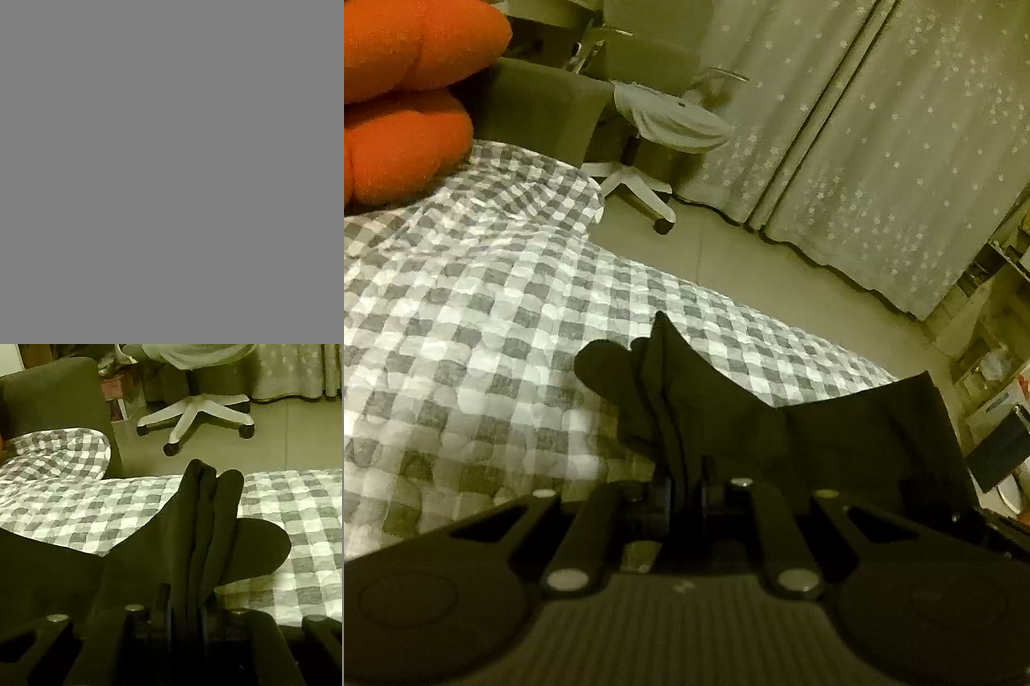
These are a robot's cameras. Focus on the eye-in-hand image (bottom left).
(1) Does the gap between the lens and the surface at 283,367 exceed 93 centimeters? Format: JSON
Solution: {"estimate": true}
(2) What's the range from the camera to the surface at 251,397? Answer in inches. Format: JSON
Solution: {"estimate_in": 68.1}
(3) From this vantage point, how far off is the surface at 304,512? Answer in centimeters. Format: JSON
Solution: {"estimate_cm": 30.7}
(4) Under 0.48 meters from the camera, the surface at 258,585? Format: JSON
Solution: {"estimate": true}
